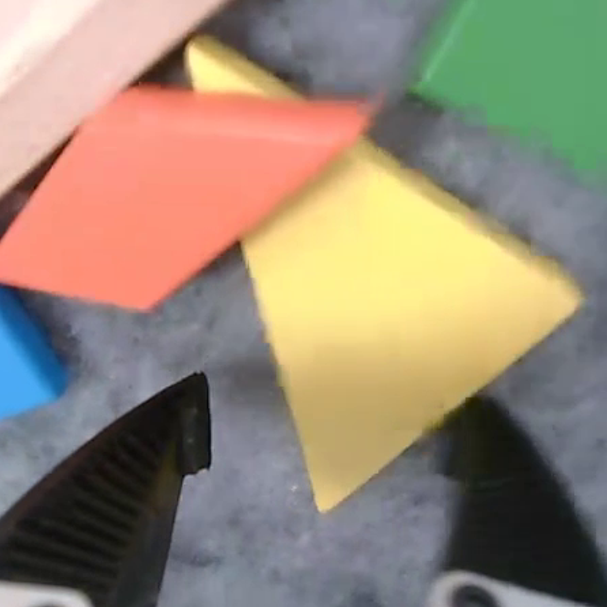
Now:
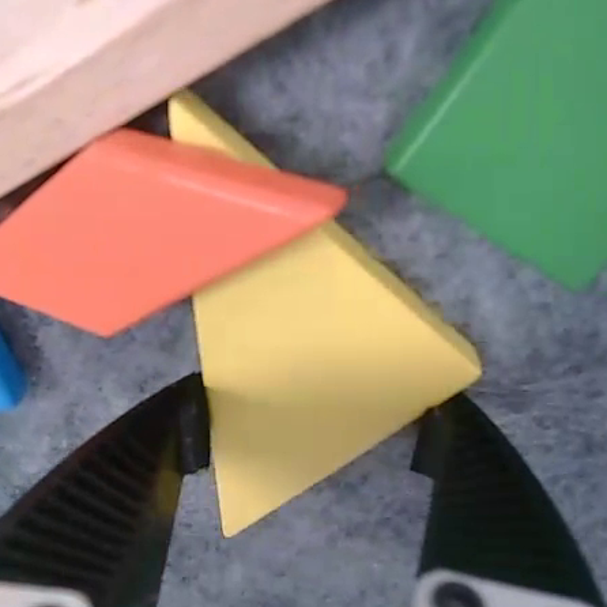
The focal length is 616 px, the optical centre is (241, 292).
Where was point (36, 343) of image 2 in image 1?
[72, 332]
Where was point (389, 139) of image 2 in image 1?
[414, 53]
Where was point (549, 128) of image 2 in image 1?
[592, 6]
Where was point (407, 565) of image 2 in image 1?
hidden
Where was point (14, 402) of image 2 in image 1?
[56, 396]
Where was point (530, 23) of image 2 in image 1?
out of view
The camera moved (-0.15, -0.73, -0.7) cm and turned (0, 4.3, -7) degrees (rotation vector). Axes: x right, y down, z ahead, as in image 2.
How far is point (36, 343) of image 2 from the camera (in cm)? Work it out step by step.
In image 1: (72, 332)
Lens distortion: small
Corrected for the turn = (72, 332) rotated by (0, -4.3, 7) degrees = (18, 309)
Shift in y = 309 - 343 = -34 px
Pixels from centre = 309 - 292 = 17 px
Depth = (focal length × move down - pixels from centre × move ahead) / shift = (616 × (-0.73) - 17 × (-0.7)) / (-34) = (-449.68 - (-11.9)) / (-34) = -437.78 / (-34) = 12.9 cm
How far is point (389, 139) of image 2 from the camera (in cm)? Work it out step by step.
In image 1: (414, 53)
Lens distortion: small
Corrected for the turn = (414, 53) rotated by (0, -4.3, 7) degrees = (392, 77)
Shift in y = 77 - 139 = -62 px
Pixels from centre = 77 - 292 = -215 px
Depth = (focal length × move down - pixels from centre × move ahead) / shift = (616 × (-0.73) - (-215) × (-0.7)) / (-62) = (-449.68 - 150.5) / (-62) = -600.18 / (-62) = 9.7 cm
